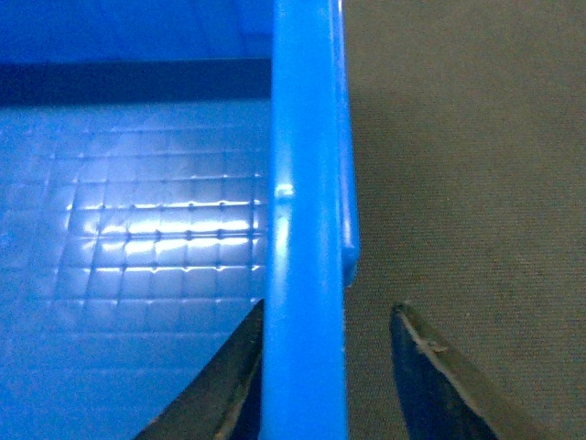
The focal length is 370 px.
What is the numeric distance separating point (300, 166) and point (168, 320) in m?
0.18

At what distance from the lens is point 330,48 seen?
0.09 metres

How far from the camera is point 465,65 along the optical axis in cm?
30.9

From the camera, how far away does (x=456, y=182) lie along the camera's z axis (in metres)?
0.26

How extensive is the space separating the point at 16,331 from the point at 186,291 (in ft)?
0.36

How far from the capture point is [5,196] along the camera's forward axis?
25.9cm

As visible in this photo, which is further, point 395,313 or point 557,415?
point 557,415

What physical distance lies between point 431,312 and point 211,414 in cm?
19.7

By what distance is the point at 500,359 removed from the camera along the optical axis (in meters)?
0.22

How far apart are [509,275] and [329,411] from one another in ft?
0.70

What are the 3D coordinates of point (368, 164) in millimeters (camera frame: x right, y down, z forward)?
(51, -46, 271)

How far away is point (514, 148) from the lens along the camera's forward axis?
10.83 inches

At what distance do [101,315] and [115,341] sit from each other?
0.02 metres

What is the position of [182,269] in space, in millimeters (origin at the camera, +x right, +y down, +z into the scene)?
(-75, 27, 235)

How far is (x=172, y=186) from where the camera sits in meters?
0.26

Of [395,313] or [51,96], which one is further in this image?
[51,96]

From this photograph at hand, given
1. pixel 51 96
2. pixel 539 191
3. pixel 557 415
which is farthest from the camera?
pixel 51 96

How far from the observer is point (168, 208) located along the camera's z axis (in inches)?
9.88

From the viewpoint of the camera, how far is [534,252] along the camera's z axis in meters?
0.24

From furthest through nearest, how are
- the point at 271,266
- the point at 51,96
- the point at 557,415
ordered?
the point at 51,96
the point at 557,415
the point at 271,266

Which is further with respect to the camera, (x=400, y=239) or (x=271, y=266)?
(x=400, y=239)

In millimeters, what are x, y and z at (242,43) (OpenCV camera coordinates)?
(-42, -136, 269)

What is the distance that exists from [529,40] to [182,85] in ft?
0.98
